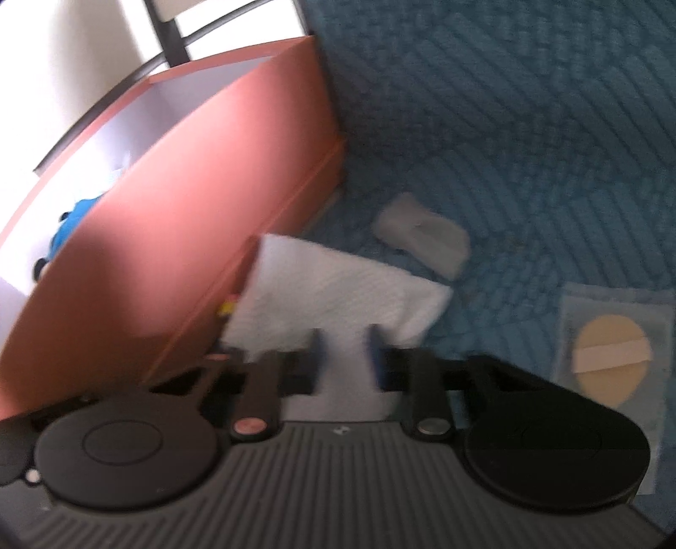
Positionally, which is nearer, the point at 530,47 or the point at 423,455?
the point at 423,455

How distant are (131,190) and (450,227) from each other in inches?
6.83

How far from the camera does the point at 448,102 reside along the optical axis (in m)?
0.153

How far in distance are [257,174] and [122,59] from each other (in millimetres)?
507

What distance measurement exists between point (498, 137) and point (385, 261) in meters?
0.102

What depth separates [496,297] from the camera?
162 millimetres

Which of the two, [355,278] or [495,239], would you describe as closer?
[355,278]

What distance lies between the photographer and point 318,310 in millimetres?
136

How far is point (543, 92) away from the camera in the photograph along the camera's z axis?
113 mm

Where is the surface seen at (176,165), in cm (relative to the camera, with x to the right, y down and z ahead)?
(-7.6, -4.3, 12.4)

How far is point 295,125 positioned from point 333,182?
5.7 centimetres

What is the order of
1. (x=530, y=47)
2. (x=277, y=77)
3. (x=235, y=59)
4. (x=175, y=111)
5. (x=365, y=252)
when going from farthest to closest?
1. (x=175, y=111)
2. (x=235, y=59)
3. (x=365, y=252)
4. (x=277, y=77)
5. (x=530, y=47)

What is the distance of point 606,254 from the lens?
0.434 ft

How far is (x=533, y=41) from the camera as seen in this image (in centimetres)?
9.8

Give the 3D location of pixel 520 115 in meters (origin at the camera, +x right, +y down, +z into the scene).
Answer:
(0.092, -0.074, 0.130)

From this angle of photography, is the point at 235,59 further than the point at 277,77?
Yes

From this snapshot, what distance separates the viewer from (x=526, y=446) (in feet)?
0.142

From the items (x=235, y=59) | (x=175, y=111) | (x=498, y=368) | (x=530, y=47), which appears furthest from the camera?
(x=175, y=111)

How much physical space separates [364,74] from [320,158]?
0.215 feet

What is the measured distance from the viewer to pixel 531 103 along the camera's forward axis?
12.2 centimetres

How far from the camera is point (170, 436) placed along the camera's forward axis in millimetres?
46

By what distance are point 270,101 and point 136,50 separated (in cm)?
50.3

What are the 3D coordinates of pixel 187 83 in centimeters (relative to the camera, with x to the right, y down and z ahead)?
(-18.1, -20.3, 28.8)
